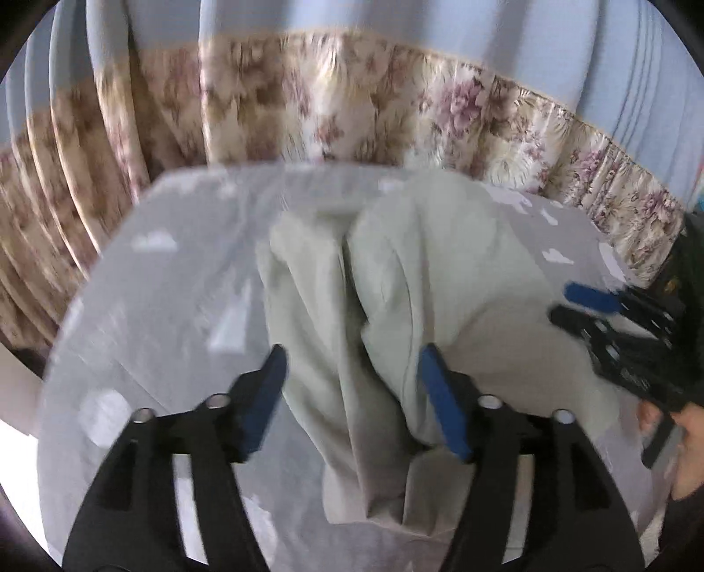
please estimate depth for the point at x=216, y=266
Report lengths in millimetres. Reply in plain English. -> I'd say 264 millimeters.
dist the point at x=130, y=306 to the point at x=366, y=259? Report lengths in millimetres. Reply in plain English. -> I get 246 millimeters.
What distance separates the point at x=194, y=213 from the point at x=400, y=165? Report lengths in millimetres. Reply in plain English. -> Around 456 millimeters.
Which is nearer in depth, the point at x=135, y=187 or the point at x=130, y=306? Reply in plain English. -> The point at x=130, y=306, it seems.
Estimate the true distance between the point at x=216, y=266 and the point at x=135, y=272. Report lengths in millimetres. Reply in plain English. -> Somewhere around 110 millimeters.
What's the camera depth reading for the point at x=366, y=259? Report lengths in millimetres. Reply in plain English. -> Close to 170 millimeters.
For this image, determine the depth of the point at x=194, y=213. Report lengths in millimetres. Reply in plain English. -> The point at x=194, y=213 sits about 324 millimeters away.
